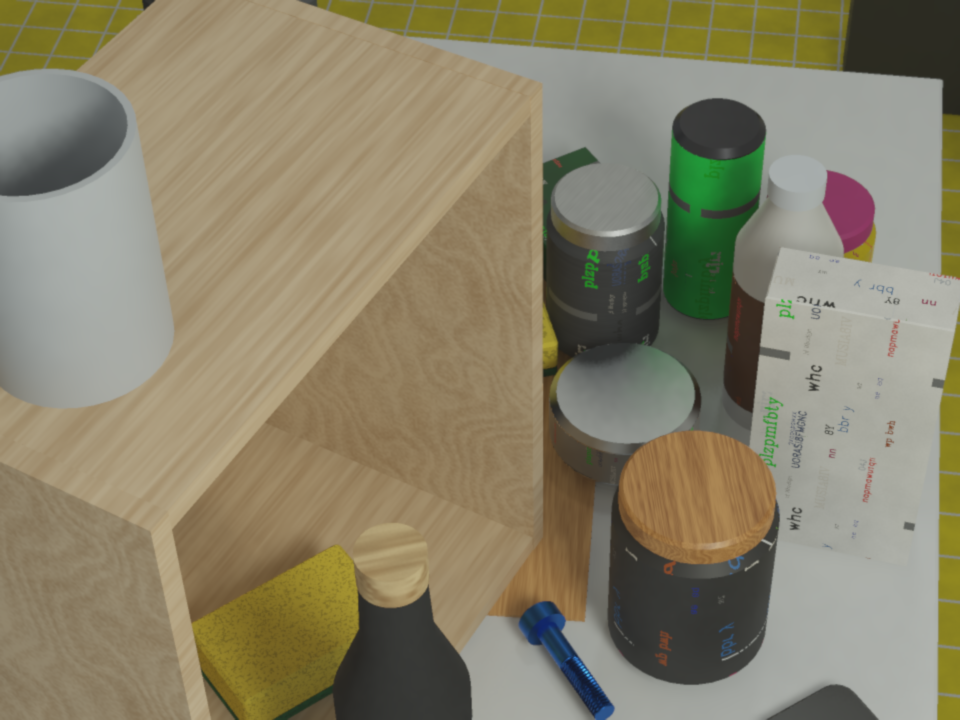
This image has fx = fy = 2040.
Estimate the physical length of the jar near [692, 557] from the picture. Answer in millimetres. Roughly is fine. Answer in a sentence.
The length of the jar near [692, 557] is about 131 mm.

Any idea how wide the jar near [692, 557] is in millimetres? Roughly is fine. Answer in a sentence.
The physical width of the jar near [692, 557] comes out to 80 mm.

